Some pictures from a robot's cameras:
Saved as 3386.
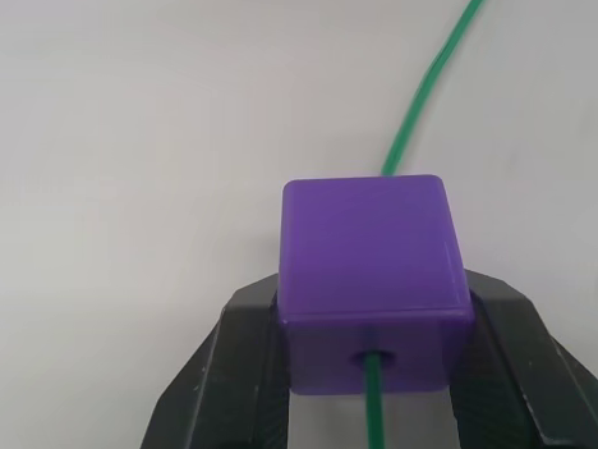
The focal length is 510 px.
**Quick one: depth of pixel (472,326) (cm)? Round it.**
about 7 cm

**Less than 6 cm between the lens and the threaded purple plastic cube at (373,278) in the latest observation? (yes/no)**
no

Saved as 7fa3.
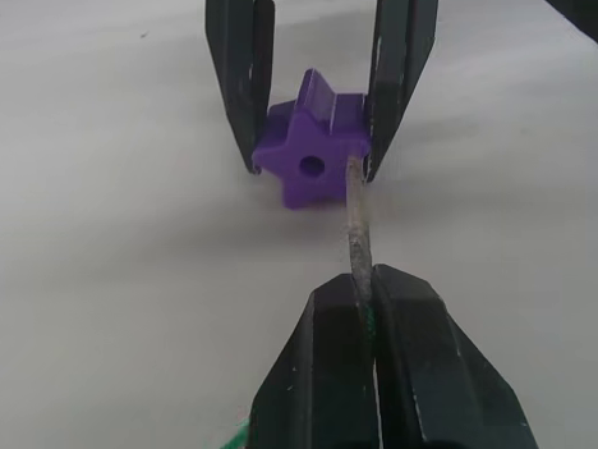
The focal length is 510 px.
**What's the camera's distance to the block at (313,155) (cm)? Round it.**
about 14 cm

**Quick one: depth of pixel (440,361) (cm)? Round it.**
about 7 cm

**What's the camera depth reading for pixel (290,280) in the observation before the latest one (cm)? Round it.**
about 8 cm

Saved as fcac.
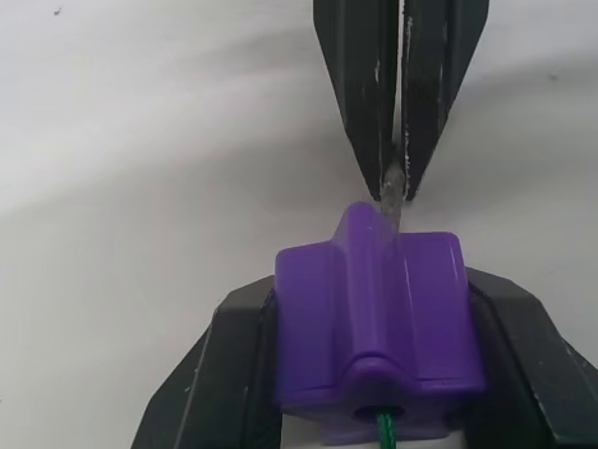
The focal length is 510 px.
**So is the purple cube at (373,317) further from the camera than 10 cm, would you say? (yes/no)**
no

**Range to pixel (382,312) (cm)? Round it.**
about 7 cm

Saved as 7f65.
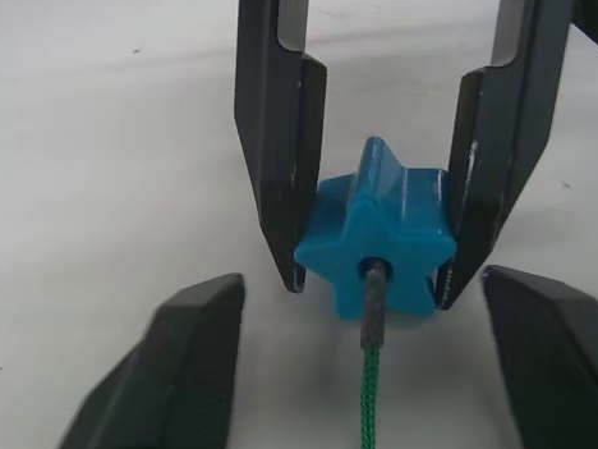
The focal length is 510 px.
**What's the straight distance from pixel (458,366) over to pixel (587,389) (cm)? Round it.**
about 4 cm

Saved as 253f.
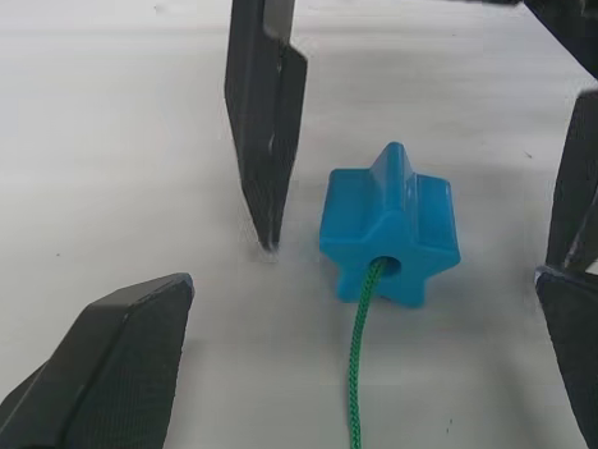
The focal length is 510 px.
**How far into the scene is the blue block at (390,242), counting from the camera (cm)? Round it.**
about 10 cm

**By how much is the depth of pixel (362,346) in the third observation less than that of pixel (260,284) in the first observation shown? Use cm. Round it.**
2 cm

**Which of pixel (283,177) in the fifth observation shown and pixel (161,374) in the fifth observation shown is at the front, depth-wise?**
pixel (161,374) in the fifth observation shown

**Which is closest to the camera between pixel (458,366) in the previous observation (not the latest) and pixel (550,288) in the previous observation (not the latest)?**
pixel (550,288) in the previous observation (not the latest)

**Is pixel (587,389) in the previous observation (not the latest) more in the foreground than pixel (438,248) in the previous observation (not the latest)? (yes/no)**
yes

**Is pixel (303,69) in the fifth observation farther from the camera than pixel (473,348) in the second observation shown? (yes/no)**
yes

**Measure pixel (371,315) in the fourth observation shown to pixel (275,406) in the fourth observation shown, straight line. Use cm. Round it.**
about 3 cm

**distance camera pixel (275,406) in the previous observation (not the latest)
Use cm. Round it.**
about 10 cm

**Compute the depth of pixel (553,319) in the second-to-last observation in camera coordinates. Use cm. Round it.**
about 7 cm

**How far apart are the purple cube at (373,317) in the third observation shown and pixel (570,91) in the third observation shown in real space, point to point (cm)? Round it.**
about 8 cm

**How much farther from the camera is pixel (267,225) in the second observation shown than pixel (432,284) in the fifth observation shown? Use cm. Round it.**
3 cm

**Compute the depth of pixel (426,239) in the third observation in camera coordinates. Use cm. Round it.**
about 8 cm

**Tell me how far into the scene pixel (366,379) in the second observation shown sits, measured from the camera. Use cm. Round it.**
about 6 cm

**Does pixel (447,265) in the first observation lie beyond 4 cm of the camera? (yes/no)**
yes

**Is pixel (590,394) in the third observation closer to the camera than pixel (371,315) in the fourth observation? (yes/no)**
yes

